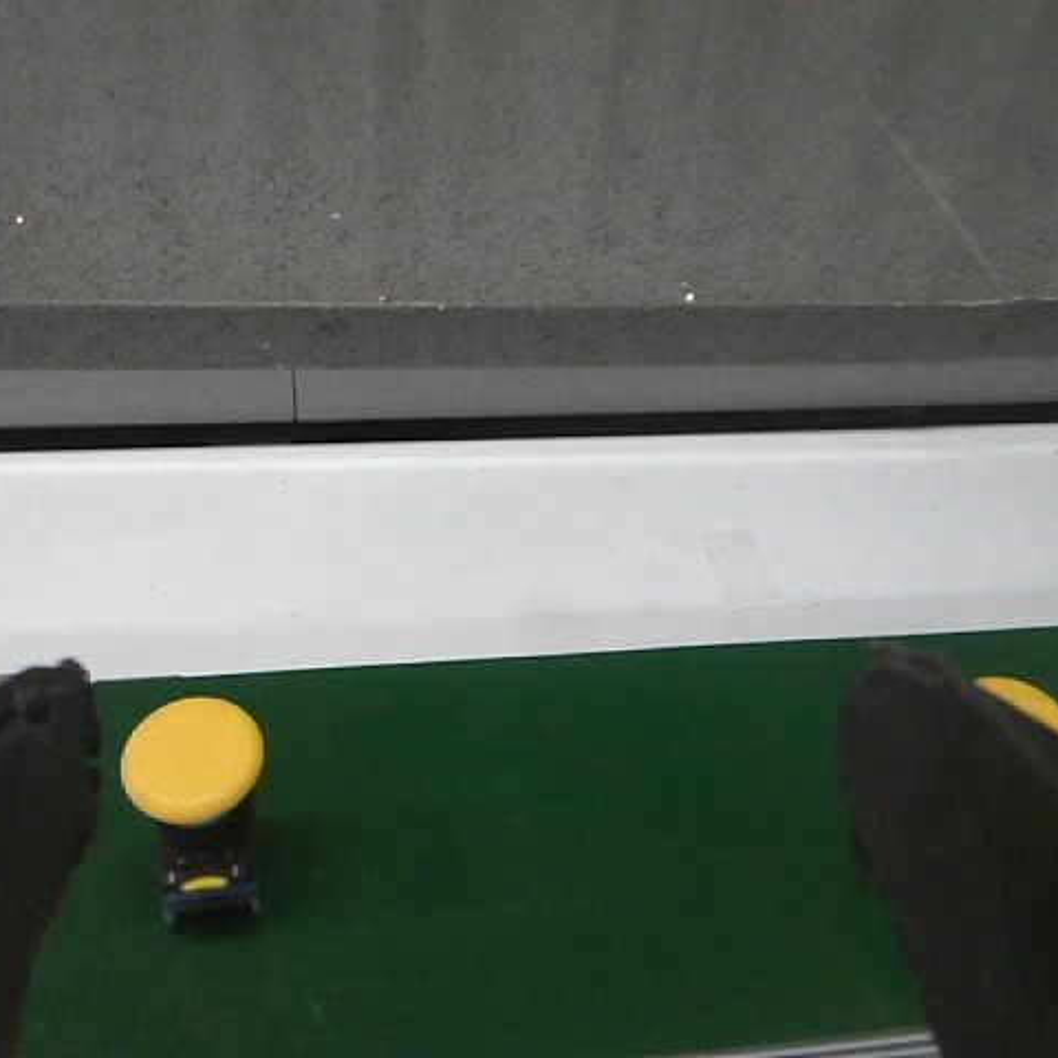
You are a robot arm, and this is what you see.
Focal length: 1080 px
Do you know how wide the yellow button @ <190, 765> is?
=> 3.8 centimeters.
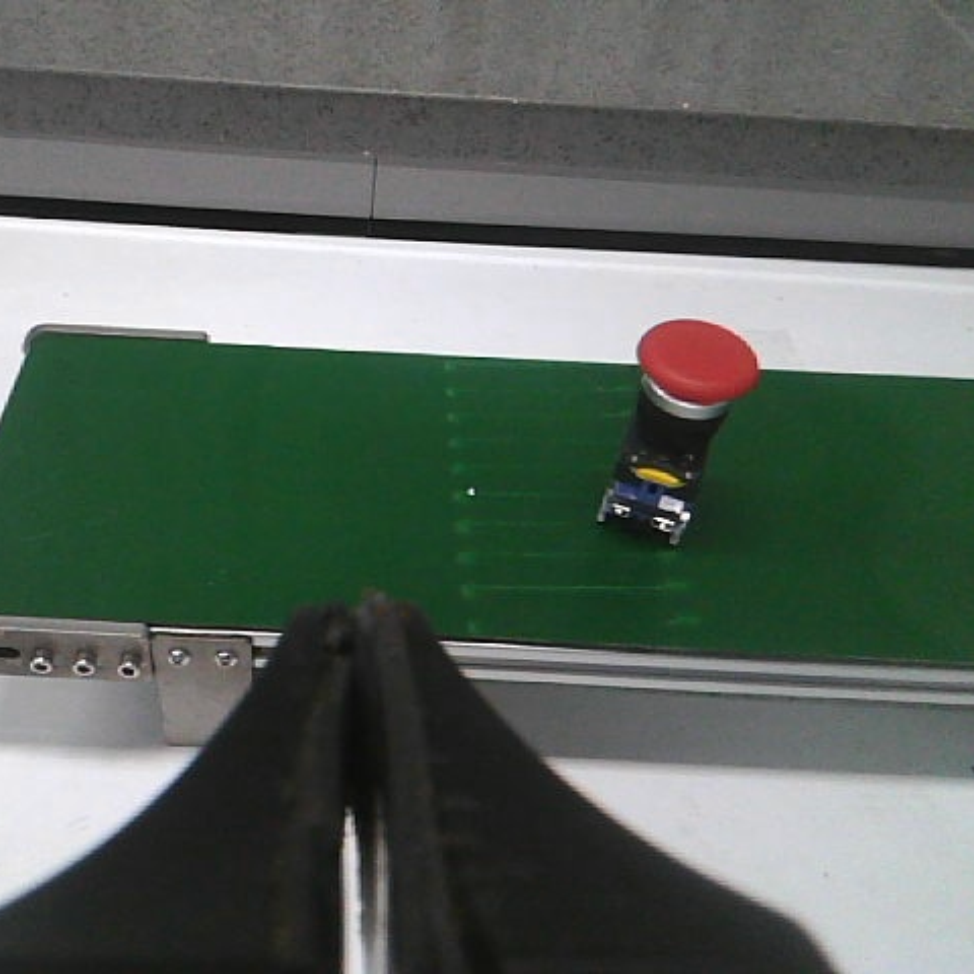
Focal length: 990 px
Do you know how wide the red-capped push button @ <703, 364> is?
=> 3.8 centimeters.
